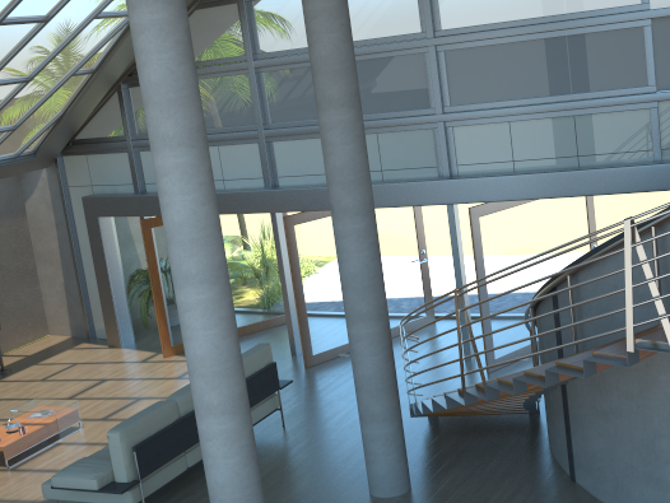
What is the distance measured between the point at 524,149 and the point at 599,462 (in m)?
4.71

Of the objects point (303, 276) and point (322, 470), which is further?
point (303, 276)

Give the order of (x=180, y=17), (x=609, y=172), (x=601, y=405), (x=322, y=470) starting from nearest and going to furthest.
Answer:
(x=180, y=17), (x=601, y=405), (x=322, y=470), (x=609, y=172)

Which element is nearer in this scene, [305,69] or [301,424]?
[301,424]

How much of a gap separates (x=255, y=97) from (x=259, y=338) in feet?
12.1

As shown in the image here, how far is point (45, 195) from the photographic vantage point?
57.7 ft

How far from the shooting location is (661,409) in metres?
8.29

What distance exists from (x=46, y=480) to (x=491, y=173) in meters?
5.94

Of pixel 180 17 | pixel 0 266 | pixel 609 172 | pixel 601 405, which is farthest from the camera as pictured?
pixel 0 266

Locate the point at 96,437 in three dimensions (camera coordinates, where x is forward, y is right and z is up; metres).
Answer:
(12.83, -2.70, -2.10)

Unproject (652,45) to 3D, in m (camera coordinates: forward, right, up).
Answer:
(12.05, 3.41, 2.21)

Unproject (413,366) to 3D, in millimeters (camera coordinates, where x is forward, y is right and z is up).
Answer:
(13848, 965, -1410)

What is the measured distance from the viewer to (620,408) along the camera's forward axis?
8.73 m

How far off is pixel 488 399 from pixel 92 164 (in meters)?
10.1

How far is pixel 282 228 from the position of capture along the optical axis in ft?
48.6

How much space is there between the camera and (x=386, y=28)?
13.4 metres

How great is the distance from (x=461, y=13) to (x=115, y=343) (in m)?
7.37

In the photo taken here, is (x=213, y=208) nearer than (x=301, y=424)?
Yes

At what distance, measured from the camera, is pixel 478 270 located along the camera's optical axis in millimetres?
12917

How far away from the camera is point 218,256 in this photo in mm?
7593

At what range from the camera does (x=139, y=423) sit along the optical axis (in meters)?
10.2

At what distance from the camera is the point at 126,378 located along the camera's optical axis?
15093mm

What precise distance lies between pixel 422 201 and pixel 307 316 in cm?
223
